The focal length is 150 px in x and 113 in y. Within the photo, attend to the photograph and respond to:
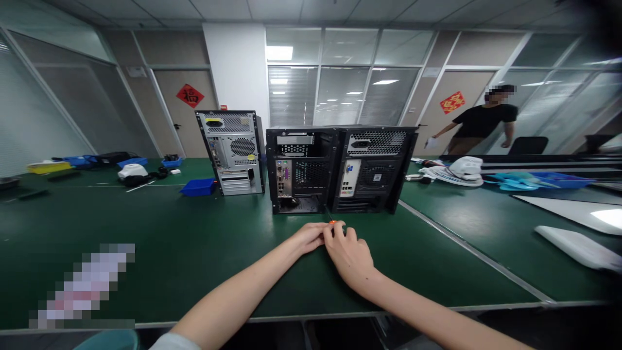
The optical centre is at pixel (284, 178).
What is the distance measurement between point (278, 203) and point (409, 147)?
0.413 metres

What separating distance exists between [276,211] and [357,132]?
386 millimetres

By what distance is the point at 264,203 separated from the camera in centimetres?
62.9

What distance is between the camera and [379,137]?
1.233ft

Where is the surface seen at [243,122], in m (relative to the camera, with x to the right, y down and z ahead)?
(-0.134, -0.243, 0.499)

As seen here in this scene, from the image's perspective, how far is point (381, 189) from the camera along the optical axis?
461mm

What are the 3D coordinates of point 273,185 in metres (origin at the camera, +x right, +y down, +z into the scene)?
(-0.034, 0.028, 0.446)

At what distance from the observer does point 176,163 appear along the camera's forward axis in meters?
1.119

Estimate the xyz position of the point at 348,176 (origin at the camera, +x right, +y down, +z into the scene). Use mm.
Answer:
(181, -9, 437)

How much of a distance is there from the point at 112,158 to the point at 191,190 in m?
1.044

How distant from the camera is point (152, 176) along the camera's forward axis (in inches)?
34.68

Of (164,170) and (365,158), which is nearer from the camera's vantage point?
(365,158)

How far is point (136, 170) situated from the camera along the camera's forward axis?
889 mm

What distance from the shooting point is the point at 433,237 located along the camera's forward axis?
1.364ft

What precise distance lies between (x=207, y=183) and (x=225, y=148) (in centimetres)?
23.9

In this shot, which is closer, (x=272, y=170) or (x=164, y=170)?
(x=272, y=170)

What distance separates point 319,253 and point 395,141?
405 millimetres

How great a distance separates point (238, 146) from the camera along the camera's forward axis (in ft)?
1.769

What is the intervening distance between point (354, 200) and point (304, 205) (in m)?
0.178

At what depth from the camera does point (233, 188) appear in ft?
2.103
